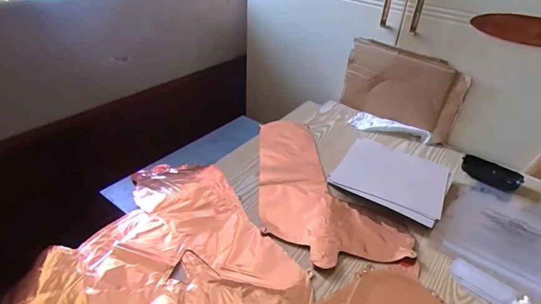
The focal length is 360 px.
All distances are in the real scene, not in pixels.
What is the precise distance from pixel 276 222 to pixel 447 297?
0.275 metres

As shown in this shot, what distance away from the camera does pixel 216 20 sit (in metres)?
1.292

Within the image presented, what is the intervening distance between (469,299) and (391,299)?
11.2cm

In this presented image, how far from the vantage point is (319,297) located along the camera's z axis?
0.497 metres

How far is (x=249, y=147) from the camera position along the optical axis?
0.794 metres

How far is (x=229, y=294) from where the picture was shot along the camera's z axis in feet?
1.604

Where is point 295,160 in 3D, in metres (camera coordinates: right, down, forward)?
(0.054, 0.018, 0.767)

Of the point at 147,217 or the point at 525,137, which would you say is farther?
the point at 525,137

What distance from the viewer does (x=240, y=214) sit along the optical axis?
24.56 inches

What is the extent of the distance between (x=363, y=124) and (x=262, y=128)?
257 mm

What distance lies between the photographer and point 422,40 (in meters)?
0.785

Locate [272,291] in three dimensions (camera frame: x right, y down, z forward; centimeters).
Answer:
(0.3, 19.5, 49.7)

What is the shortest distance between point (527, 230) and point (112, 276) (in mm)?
686

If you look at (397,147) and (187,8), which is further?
(187,8)

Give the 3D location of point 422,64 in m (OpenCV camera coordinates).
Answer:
(0.345, -0.199, 0.809)

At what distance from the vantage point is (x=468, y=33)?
0.732 metres

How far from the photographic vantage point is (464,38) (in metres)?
0.738

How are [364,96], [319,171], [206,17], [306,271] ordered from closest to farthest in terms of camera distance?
[306,271] → [319,171] → [364,96] → [206,17]

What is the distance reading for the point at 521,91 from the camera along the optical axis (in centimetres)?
72.0

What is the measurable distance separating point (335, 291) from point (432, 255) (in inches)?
7.12

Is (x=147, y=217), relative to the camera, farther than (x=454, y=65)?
No

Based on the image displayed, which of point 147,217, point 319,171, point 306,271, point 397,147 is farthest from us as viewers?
point 397,147

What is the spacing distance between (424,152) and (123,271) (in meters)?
0.658
